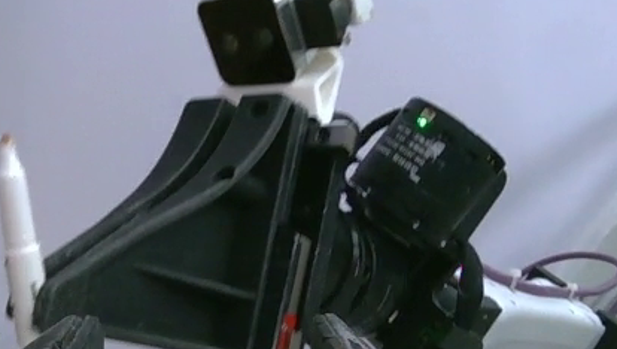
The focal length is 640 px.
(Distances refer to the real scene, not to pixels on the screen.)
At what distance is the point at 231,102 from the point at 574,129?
0.662m

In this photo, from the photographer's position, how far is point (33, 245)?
16.9 centimetres

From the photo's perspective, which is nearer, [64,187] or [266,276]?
[266,276]

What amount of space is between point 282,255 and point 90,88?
1.756 ft

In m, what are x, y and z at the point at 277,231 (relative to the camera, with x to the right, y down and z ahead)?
(-0.012, 0.021, 0.234)

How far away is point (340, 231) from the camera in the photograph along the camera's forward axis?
0.279 m

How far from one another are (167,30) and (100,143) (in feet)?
0.478

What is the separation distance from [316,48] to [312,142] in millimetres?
48

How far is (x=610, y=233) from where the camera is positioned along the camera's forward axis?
0.911 m

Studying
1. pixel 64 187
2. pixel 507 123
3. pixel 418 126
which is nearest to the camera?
pixel 418 126

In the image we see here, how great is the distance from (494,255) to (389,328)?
531mm

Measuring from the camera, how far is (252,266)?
9.03 inches

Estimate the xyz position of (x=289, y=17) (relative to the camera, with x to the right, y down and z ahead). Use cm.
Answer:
(-0.8, -6.3, 26.5)

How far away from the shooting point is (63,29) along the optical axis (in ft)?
2.244

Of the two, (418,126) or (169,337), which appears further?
(418,126)

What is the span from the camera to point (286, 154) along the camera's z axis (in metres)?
0.240

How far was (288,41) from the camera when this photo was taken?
26.6cm

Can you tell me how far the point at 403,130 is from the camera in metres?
0.310

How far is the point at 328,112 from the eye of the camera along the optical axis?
269 millimetres

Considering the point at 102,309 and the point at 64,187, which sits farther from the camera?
the point at 64,187

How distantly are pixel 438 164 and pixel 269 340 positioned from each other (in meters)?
0.125

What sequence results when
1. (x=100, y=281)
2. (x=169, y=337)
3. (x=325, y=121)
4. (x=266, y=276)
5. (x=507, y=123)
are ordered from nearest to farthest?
1. (x=100, y=281)
2. (x=169, y=337)
3. (x=266, y=276)
4. (x=325, y=121)
5. (x=507, y=123)

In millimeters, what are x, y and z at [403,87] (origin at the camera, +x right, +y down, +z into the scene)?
(107, -101, 775)
